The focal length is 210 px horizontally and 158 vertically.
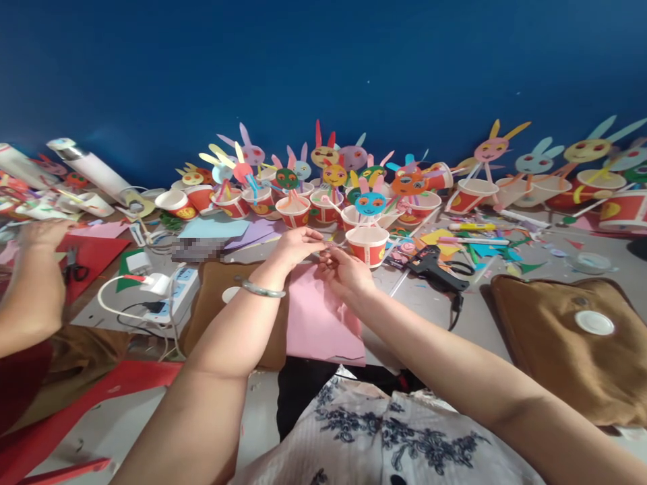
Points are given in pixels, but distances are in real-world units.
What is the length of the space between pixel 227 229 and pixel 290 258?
262 mm

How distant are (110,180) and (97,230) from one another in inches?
7.32

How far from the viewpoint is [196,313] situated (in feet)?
1.081

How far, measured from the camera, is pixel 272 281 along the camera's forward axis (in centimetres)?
31.1

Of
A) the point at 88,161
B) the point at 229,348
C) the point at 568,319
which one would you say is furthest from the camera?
the point at 88,161

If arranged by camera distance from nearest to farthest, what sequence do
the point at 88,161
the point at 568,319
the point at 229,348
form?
the point at 229,348, the point at 568,319, the point at 88,161

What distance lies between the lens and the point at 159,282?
1.100ft

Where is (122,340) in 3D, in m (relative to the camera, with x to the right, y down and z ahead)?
(-0.625, 0.404, 0.605)

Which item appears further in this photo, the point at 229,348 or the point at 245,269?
the point at 245,269

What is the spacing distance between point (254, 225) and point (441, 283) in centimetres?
42.3

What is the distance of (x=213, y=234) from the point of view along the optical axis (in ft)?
1.582

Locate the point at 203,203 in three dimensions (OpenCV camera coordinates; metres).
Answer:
(-0.306, -0.132, 0.515)

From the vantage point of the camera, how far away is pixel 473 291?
1.325 feet

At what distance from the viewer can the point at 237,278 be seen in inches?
13.41

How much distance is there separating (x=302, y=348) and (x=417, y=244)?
0.343 metres

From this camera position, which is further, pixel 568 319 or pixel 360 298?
pixel 568 319

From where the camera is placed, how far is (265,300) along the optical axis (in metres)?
0.295

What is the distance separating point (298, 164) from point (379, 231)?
0.262m

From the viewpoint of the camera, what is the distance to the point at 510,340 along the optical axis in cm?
34.3

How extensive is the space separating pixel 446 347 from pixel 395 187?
0.333 metres

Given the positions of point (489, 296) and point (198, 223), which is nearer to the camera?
point (489, 296)

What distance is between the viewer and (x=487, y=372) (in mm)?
246

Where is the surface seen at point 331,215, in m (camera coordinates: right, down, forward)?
(0.018, -0.085, 0.505)
